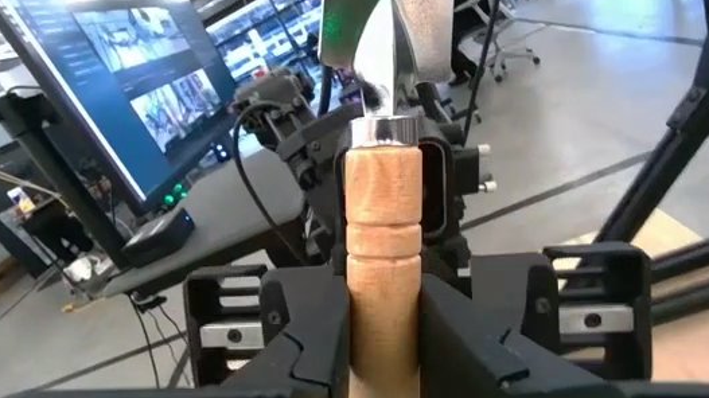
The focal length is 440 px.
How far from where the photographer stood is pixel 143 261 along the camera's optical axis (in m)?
0.85

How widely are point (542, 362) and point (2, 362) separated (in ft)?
15.36

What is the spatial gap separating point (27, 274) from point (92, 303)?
1947 mm

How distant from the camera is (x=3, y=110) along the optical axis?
0.75m

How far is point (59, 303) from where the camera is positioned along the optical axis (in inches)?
163.32

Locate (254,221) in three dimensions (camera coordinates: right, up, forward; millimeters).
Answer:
(-186, -42, 805)

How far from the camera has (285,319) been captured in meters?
0.16

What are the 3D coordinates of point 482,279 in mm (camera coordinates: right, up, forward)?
(45, -29, 157)

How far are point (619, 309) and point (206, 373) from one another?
17.2cm

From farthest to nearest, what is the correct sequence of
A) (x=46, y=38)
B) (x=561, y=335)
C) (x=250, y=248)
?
(x=250, y=248) > (x=46, y=38) > (x=561, y=335)

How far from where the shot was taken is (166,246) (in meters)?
0.84

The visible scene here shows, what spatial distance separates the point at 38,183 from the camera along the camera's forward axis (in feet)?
11.82

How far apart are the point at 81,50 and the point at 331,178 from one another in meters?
0.65

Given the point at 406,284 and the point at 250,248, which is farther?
the point at 250,248

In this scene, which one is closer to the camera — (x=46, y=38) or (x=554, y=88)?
(x=46, y=38)

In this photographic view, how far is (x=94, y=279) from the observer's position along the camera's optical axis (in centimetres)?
398.5

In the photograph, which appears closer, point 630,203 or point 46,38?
point 630,203

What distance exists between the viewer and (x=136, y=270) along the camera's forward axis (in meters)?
0.85

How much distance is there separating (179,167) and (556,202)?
2.00m

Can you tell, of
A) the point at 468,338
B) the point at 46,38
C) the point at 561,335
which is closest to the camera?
the point at 468,338

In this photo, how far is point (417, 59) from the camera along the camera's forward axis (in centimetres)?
10.9

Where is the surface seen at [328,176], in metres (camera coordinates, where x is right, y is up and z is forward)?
(-0.016, 0.013, 0.260)

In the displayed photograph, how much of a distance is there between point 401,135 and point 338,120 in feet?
0.54
